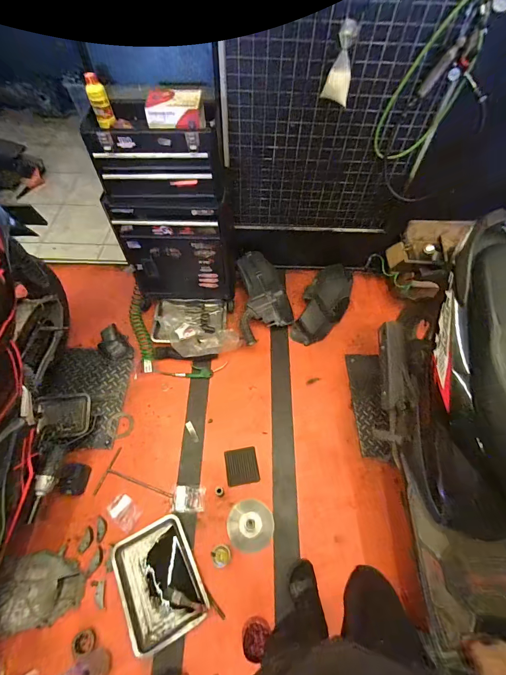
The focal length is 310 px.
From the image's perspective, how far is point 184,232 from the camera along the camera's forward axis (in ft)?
4.512

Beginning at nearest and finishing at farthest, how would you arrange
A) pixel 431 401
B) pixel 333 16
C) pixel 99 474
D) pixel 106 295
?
pixel 431 401 < pixel 333 16 < pixel 99 474 < pixel 106 295

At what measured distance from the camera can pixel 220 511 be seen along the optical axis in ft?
4.195

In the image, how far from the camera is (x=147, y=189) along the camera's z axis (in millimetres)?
1279

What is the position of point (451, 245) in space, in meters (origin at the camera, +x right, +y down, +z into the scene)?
(1.074, -0.500, 1.705)

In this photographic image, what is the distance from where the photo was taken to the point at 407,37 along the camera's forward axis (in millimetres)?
1115

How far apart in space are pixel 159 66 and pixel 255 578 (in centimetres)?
190.8

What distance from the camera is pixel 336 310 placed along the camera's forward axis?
1.761m

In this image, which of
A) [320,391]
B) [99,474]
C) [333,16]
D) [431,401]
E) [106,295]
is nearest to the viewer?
[431,401]

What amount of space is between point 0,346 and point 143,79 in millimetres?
1060

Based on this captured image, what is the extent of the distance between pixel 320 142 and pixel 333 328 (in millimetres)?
877

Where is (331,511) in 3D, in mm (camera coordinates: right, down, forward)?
(324, 721, 1302)

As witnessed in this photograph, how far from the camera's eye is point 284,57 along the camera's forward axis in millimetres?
1180

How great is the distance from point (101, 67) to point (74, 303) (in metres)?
1.071

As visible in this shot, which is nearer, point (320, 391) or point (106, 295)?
point (320, 391)

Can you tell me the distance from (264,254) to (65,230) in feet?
4.912

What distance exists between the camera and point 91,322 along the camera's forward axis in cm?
177.7

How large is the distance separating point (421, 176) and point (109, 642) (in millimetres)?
2271

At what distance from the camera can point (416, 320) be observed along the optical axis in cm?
138.9

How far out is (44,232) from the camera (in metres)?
2.109

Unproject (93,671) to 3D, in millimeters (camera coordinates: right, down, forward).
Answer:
(-516, 1082, 1019)

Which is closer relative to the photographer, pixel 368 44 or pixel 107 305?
pixel 368 44

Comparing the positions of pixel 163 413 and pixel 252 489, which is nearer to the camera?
pixel 252 489
